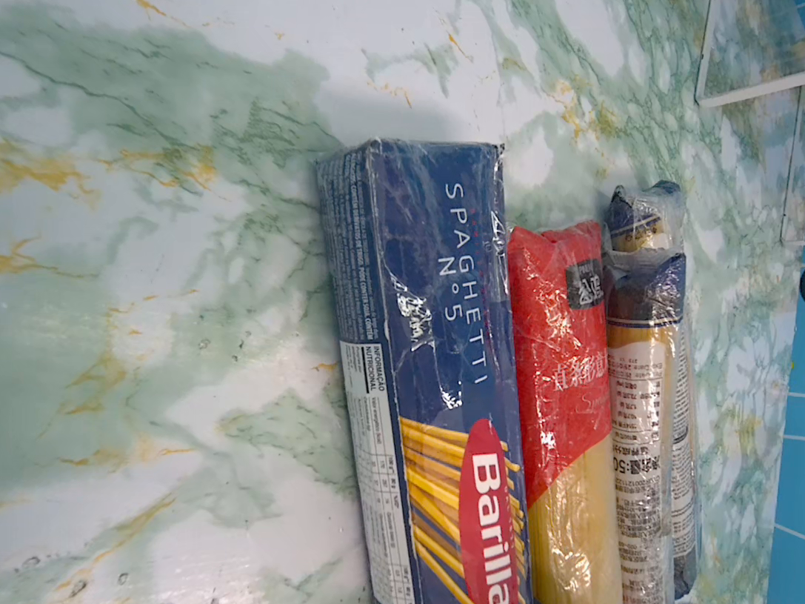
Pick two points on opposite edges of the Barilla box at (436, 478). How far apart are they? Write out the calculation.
True size: about 6.3 cm
Endpoints: (359, 487), (521, 470)
Apparent size = sqrt((521 - 359)^2 + (487 - 470)^2) = 163 px
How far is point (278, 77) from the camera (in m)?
0.167
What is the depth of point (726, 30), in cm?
42.6
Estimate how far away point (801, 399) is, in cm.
67.8
